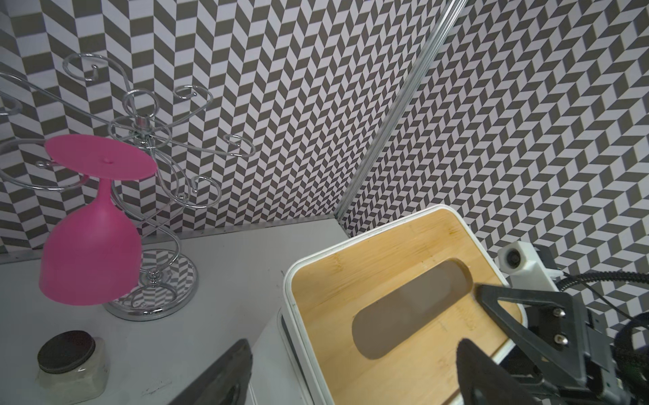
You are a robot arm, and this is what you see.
The small jar at pixel (x=73, y=373) relative to the end effector axis, up/down, as seen from the wrist camera, in m? Answer in JSON. Positive means up.
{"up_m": -0.202}
I'd like the distance from the camera to the small jar at pixel (x=73, y=373). [m] Answer in JSON.
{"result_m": 0.280}
In 3D, how far are the fingertips from the bamboo-lidded tissue box at pixel (x=382, y=308), in m? Answer in JSON.
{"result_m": 0.076}
If the gripper were to line up with the small jar at pixel (x=73, y=373), would it shift left or right? Answer in JSON.
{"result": "left"}
